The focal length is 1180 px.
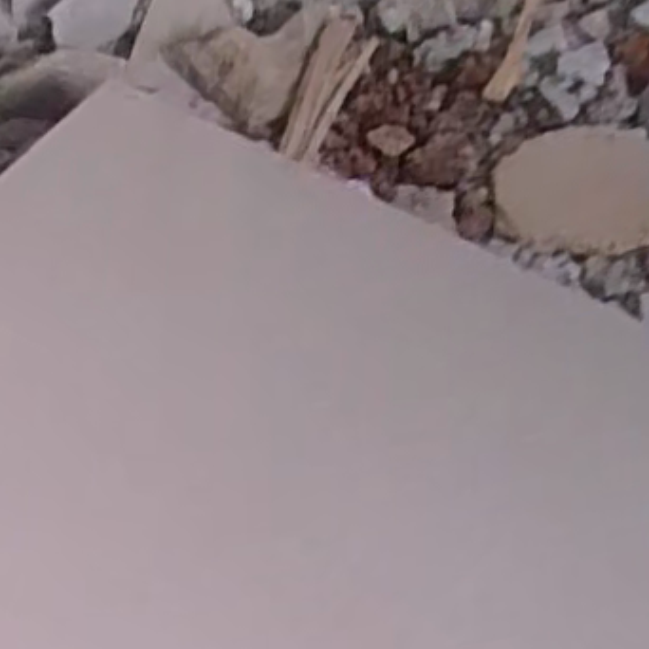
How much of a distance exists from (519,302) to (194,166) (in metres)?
0.17

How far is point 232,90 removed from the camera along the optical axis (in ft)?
2.29

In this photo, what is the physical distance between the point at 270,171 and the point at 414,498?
0.18m

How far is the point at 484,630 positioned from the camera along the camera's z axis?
19.16 inches

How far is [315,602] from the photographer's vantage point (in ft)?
1.63

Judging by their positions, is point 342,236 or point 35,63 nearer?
point 342,236

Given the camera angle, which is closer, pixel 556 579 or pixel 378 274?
pixel 556 579

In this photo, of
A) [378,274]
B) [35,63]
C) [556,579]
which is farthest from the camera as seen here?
[35,63]

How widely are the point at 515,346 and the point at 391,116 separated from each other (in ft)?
0.75

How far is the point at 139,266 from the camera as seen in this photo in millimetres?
557

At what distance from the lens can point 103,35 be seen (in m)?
0.75

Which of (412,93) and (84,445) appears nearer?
(84,445)

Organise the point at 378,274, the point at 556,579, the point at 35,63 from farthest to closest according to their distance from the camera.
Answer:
the point at 35,63, the point at 378,274, the point at 556,579

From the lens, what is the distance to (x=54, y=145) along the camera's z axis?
585 mm

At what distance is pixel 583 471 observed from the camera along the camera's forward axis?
0.50 metres

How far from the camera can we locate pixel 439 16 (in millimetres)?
747

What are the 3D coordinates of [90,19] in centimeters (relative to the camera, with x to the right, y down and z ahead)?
(-14.6, -19.0, 74.0)

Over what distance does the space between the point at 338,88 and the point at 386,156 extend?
60mm

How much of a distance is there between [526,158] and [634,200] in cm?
7.1

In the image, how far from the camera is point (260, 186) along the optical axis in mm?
573

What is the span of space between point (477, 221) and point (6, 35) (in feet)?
1.04

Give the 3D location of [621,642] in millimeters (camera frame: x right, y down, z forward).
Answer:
(122, 130, 478)

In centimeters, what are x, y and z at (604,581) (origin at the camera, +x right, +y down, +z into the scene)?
(11.7, 10.7, 48.6)
